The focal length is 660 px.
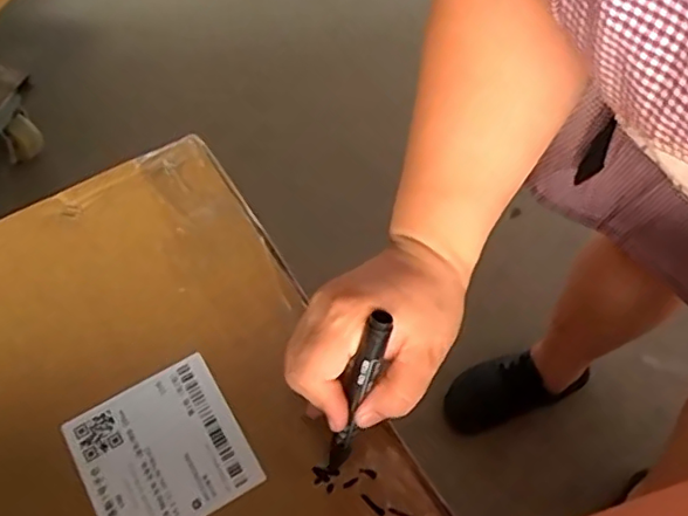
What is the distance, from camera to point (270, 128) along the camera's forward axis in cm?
196.1

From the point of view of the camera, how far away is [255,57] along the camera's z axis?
1.911 metres

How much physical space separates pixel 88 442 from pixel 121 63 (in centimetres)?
136.4

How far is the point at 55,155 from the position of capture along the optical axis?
1442 mm

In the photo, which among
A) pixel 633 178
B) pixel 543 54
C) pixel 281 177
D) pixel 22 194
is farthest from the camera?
pixel 281 177

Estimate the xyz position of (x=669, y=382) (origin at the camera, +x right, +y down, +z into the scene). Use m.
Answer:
(0.531, 0.202, 1.077)

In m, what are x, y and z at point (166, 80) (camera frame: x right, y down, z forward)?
(-0.462, -0.463, 1.712)

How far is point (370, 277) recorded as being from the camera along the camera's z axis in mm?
381

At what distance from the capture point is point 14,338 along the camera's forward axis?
1.505ft

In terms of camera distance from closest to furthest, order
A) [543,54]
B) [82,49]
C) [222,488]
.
[543,54], [222,488], [82,49]

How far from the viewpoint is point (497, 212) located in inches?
15.62

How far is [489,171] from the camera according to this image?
382mm

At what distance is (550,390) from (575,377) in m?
0.041

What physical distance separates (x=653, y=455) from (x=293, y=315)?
2.558ft

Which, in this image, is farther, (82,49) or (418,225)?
(82,49)

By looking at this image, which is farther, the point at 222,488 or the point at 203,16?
the point at 203,16

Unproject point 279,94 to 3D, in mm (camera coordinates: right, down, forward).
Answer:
(-195, -490, 1974)

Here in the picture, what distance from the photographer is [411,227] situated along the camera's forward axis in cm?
39.4

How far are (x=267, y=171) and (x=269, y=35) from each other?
394 millimetres

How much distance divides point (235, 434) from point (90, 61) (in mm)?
1330

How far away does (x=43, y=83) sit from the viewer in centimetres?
140.2

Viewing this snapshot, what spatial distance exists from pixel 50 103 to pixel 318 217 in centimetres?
84.5

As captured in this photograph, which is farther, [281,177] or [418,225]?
[281,177]
